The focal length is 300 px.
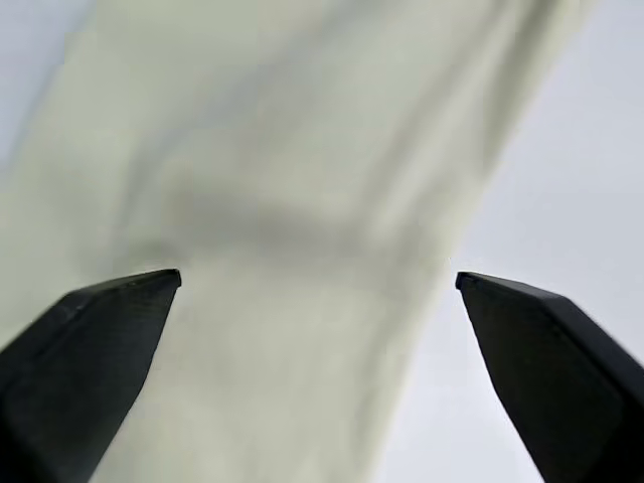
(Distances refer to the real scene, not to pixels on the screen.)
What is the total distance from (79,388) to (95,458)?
0.056 ft

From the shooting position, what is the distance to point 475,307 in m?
0.09

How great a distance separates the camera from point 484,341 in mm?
86

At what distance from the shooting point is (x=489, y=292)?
0.275ft

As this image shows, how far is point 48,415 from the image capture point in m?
0.05

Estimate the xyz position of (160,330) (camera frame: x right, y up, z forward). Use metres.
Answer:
(-0.048, -0.021, 0.090)

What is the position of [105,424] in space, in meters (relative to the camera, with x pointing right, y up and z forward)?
(-0.048, -0.036, 0.067)

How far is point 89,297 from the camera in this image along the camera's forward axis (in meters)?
0.06

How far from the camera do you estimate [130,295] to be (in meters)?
0.07

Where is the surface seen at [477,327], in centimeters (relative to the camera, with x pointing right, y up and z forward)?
(4.6, -2.0, 9.0)

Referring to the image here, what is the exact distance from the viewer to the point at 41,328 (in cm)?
5.6

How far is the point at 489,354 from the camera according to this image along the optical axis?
0.274 feet

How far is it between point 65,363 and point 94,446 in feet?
0.07

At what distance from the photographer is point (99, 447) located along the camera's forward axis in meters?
0.07
